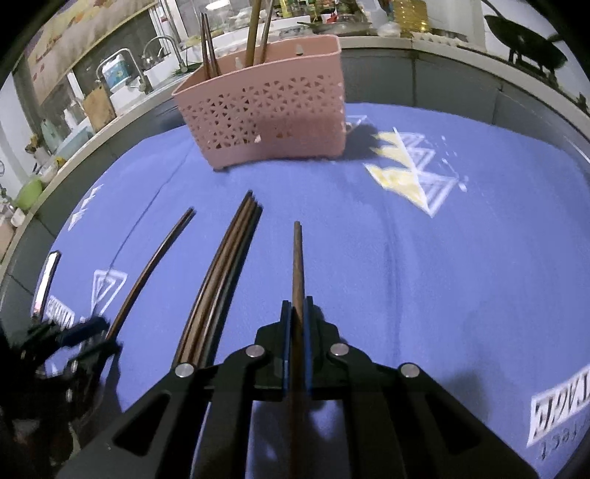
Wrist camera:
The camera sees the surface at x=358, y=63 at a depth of 20.7in.
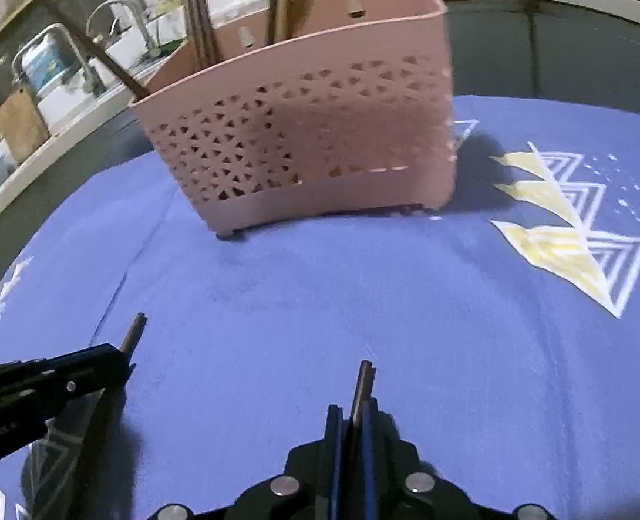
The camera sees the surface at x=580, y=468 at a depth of 3.2in.
